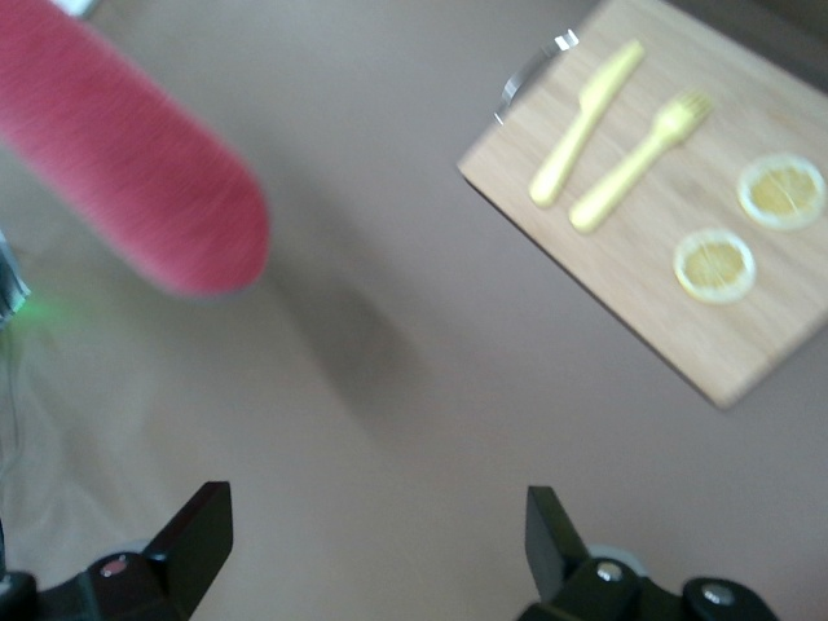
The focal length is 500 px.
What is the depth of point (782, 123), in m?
0.420
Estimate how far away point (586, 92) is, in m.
0.480
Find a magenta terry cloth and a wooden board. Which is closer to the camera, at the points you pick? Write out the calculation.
Magenta terry cloth: pixel (145, 174), depth ≈ 29.9 cm
Wooden board: pixel (722, 348), depth ≈ 41.7 cm
Comparison: 29.9 < 41.7
Closer to the camera: magenta terry cloth
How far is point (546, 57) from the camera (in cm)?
50.9
